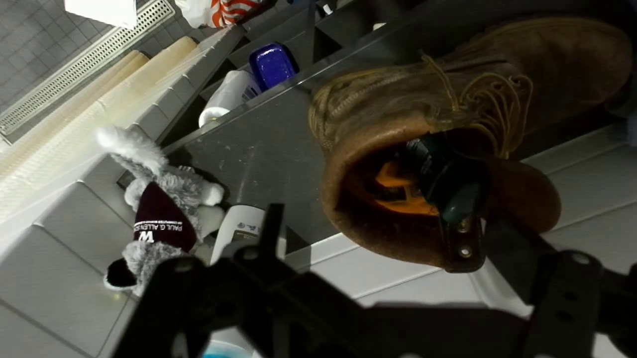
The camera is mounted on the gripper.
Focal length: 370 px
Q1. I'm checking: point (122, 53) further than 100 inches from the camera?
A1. No

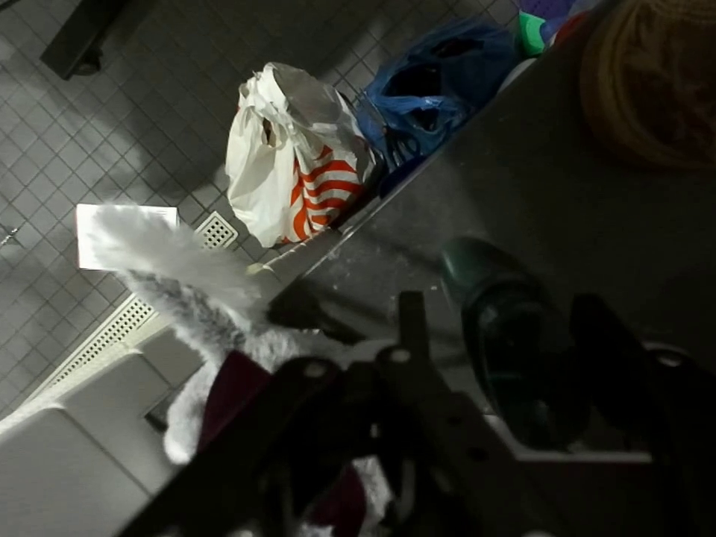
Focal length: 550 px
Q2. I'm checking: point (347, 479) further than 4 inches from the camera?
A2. Yes

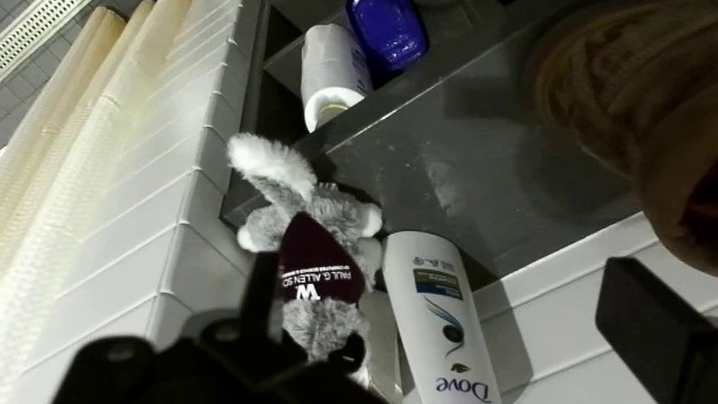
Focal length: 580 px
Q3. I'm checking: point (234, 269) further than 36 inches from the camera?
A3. No

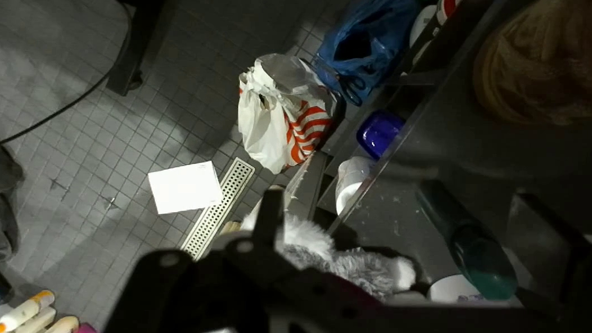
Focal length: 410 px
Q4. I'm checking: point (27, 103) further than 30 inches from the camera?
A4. Yes

